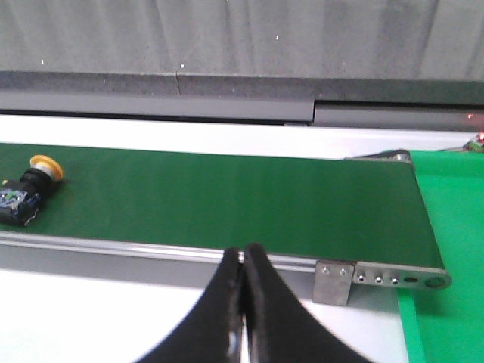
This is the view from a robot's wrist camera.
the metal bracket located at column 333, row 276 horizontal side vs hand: Right.
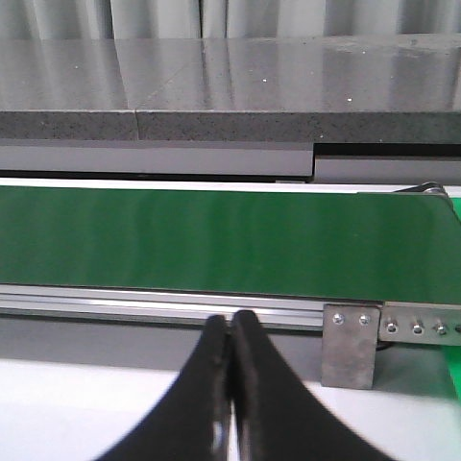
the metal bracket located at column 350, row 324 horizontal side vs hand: Right.
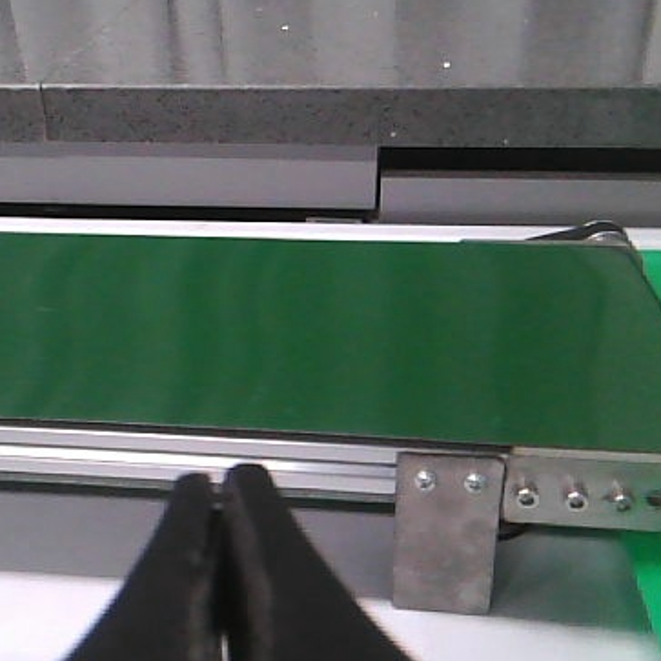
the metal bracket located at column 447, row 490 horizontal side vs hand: Right.
